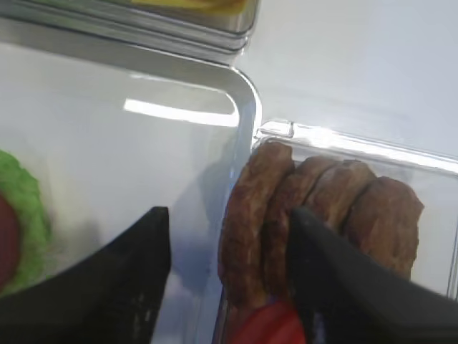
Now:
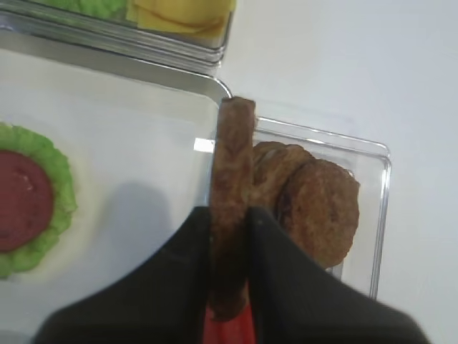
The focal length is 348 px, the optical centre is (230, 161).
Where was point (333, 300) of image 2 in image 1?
on the gripper
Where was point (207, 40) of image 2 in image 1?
[224, 18]
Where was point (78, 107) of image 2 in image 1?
[52, 108]
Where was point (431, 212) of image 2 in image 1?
out of view
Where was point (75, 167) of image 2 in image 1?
[52, 187]
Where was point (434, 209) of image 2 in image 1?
out of view
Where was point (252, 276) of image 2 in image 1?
on the gripper
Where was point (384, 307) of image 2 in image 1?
on the gripper
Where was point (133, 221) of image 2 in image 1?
hidden
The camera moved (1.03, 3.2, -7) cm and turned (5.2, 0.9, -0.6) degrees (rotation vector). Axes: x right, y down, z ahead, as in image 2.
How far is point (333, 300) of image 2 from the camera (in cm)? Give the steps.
Match in image 1: it moves with the camera, so can't triangulate
Depth by eye: about 6.1 cm
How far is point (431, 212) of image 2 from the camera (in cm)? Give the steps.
Match in image 1: out of view, so can't triangulate
Depth by eye: about 33.3 cm
